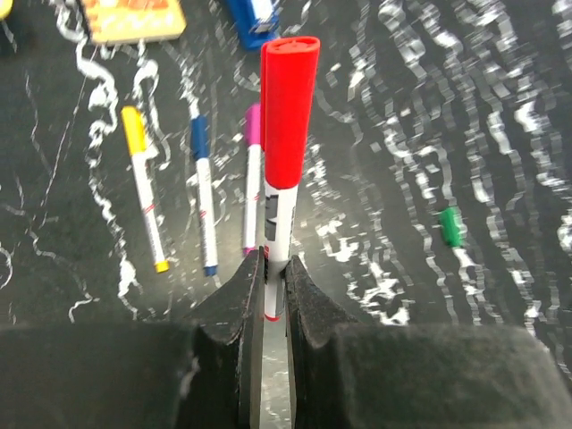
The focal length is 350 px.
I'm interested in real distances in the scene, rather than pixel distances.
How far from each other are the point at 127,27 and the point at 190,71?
65 mm

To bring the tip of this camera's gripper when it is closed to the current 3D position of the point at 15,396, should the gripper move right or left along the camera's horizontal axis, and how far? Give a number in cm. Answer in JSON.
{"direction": "left", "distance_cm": 2.1}

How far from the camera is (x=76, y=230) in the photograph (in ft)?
0.908

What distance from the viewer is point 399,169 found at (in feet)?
1.198

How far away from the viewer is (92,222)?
0.922 feet

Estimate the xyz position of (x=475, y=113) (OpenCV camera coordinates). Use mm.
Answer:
(230, -121, 408)

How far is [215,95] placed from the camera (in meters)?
0.329

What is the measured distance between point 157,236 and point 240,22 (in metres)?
0.221

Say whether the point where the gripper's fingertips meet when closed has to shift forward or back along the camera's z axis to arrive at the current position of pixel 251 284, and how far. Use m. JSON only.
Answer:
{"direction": "back", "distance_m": 0.042}

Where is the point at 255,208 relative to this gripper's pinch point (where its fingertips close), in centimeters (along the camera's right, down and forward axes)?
(-2.0, -2.6, 16.0)

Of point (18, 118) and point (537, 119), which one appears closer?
point (18, 118)

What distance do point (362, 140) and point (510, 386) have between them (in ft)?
1.147

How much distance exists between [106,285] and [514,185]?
43.6 cm

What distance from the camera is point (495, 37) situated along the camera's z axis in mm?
442

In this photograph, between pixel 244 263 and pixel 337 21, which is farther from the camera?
pixel 337 21

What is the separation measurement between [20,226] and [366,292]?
0.296 m

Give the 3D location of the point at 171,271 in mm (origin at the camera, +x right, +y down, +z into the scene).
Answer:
(-90, 45, 289)

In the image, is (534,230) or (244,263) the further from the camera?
(534,230)

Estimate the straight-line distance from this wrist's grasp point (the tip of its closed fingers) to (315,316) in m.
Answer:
0.068

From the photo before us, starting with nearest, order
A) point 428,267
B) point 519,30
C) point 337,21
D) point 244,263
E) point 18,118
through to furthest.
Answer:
point 244,263 → point 18,118 → point 428,267 → point 337,21 → point 519,30

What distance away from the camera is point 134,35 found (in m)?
0.311

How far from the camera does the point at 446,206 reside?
0.372m

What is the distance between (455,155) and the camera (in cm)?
38.8

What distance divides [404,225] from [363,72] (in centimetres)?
17.0

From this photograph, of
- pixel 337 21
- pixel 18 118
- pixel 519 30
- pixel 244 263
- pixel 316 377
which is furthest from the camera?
pixel 519 30

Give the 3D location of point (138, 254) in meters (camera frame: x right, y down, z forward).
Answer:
(-0.115, 0.031, 0.285)

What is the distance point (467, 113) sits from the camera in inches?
15.95
